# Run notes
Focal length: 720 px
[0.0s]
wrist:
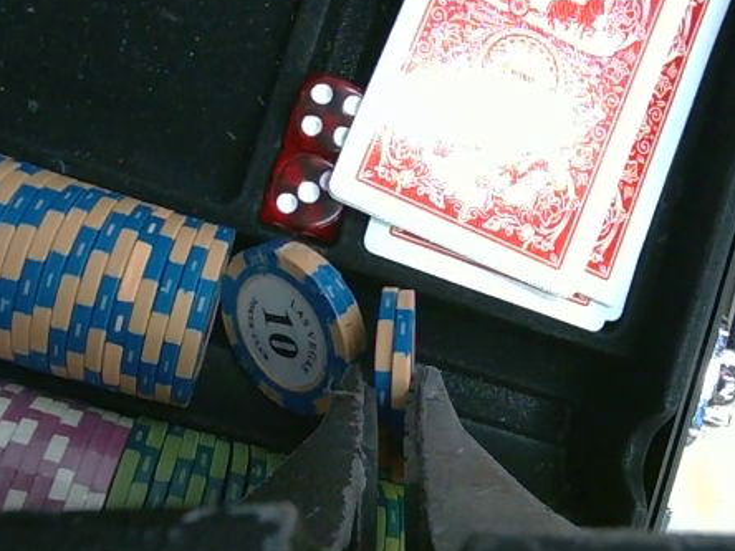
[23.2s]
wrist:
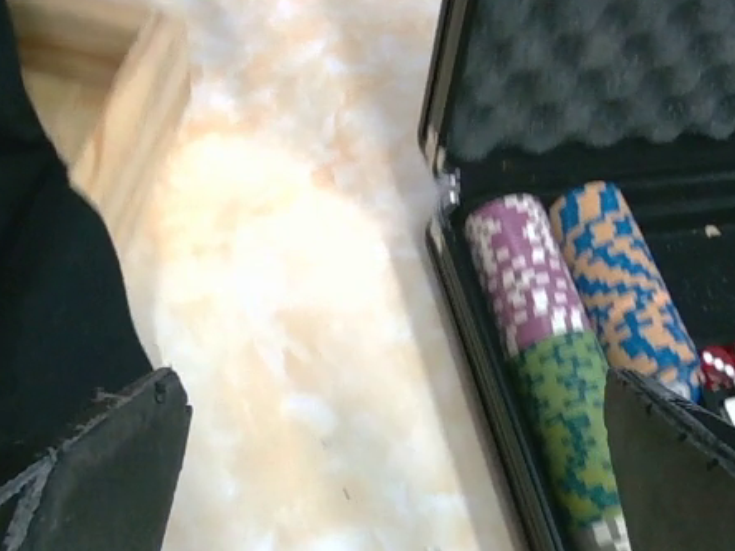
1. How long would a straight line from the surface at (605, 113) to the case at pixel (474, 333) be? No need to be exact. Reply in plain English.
My estimate is 13 centimeters.
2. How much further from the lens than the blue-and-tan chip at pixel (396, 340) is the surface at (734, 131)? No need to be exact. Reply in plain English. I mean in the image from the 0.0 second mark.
About 3 centimeters.
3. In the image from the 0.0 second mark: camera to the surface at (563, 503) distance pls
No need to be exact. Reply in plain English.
The camera is 8 centimeters from the surface at (563, 503).
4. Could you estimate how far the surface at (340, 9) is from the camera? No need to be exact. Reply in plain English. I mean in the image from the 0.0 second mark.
That's 17 centimeters.
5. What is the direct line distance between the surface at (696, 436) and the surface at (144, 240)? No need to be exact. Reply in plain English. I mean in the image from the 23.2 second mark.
Around 28 centimeters.
